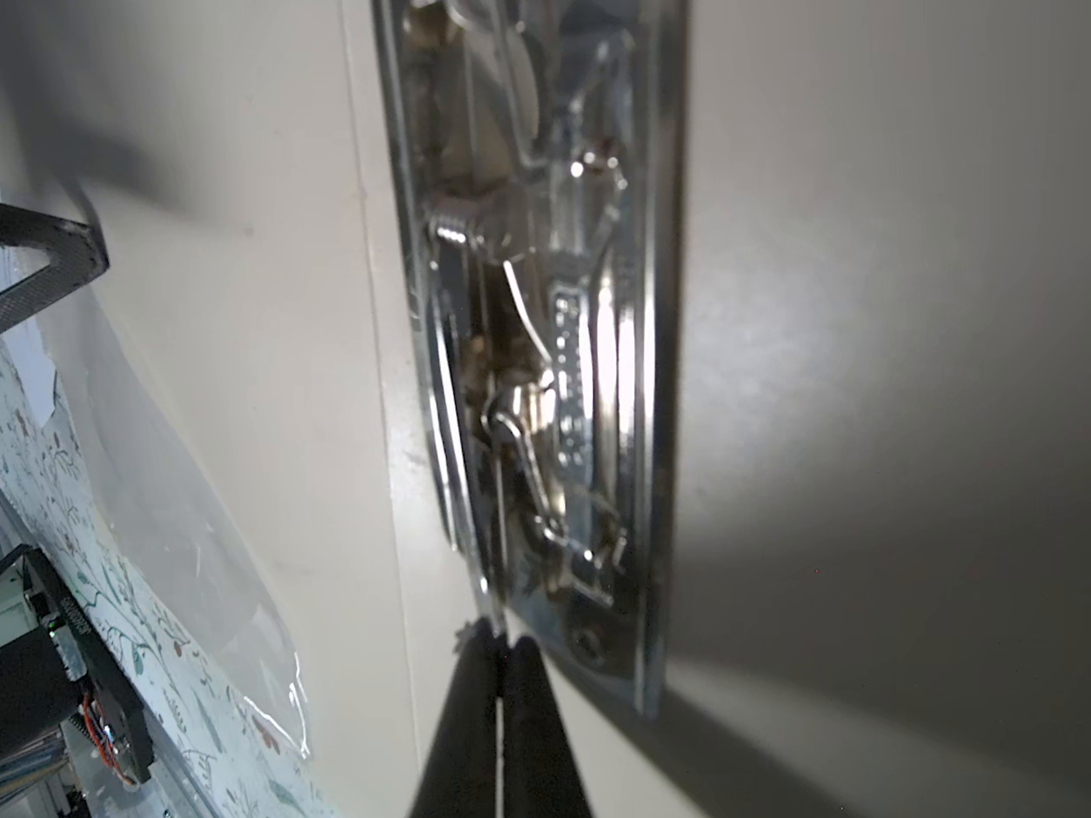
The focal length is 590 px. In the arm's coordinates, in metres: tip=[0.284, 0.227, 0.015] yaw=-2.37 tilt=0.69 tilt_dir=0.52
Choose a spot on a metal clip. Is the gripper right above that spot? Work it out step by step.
Metal clip: pixel (550, 298)
Going straight down, the gripper lands at: (529, 639)
Offset right in the picture ≈ 0.006 m
Offset up in the picture ≈ 0.058 m
Picture right, in the arm's axes = (cos(yaw), sin(yaw)) = (cos(-2.37), sin(-2.37)) = (-0.717, -0.697)
Picture up, in the arm's axes = (-sin(yaw), cos(yaw)) = (0.697, -0.717)
Move = offset right * picture right + offset up * picture up = 0.006 * (-0.717, -0.697) + 0.058 * (0.697, -0.717) = (0.036, -0.046) m
Target = tip + move = (0.284, 0.227) + (0.036, -0.046) = (0.320, 0.181) m
Length of the move = sqrt(0.036^2 + (-0.046)^2) = 0.058 m
Lined up (within 0.02 m)? 0.058 >= 0.02, so no
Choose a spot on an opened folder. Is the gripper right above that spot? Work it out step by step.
Opened folder: pixel (965, 236)
Going straight down, the gripper lands at: (529, 639)
Offset right in the picture ≈ 0.046 m
Offset up in the picture ≈ 0.069 m
Picture right, in the arm's axes = (cos(yaw), sin(yaw)) = (cos(-2.37), sin(-2.37)) = (-0.717, -0.697)
Picture up, in the arm's axes = (-sin(yaw), cos(yaw)) = (0.697, -0.717)
Move = offset right * picture right + offset up * picture up = 0.046 * (-0.717, -0.697) + 0.069 * (0.697, -0.717) = (0.015, -0.082) m
Target = tip + move = (0.284, 0.227) + (0.015, -0.082) = (0.299, 0.145) m
Length of the move = sqrt(0.015^2 + (-0.082)^2) = 0.083 m
Lined up (within 0.02 m)? 0.083 >= 0.02, so no
